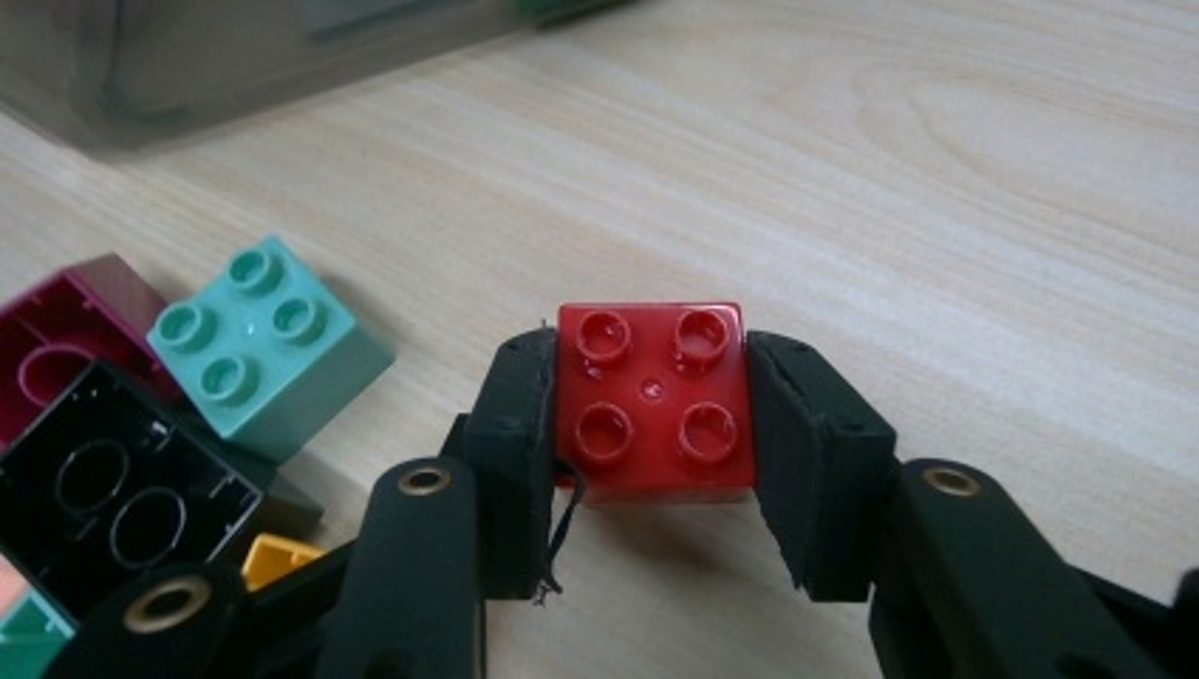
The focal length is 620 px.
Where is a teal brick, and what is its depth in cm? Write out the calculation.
Pixel: (272, 357)
Edge pixels: (208, 289), (328, 420)
Size in pixels = √((328 - 208)² + (420 - 289)²) = 178 px
Actual size ≈ 3.5 cm
Distance from the camera = focal length · actual size / size in pixels = 620 · 3.5 / 178 = 12.2 cm
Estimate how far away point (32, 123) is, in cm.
14.9
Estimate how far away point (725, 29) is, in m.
0.164
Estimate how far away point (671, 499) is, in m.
0.107
